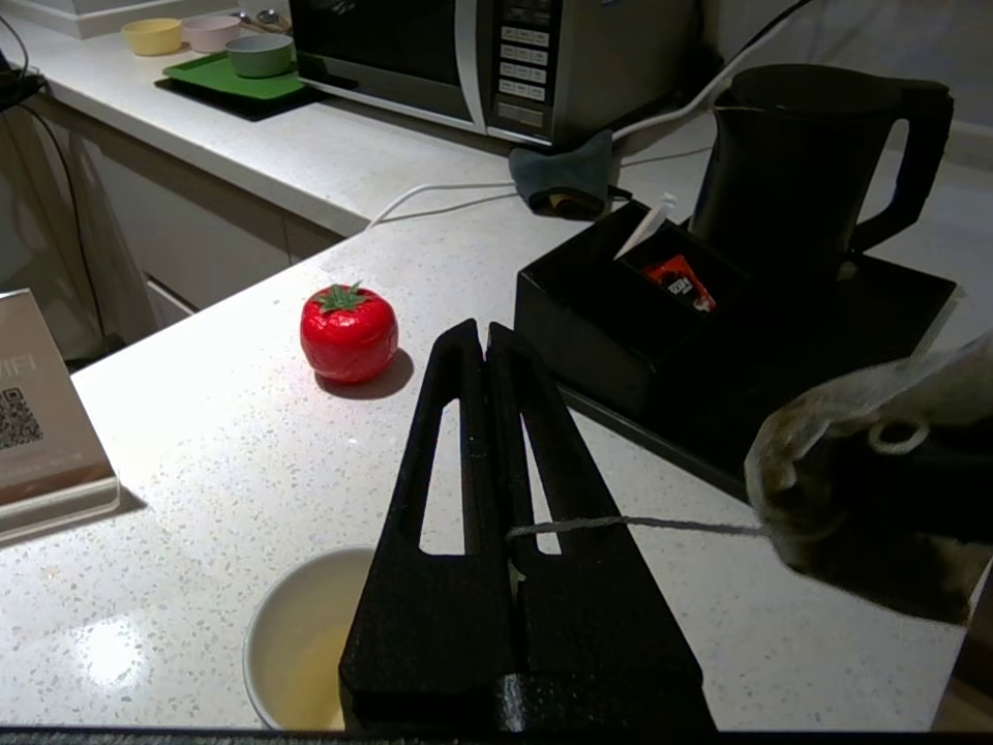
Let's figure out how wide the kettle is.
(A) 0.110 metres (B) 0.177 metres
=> (B) 0.177 metres
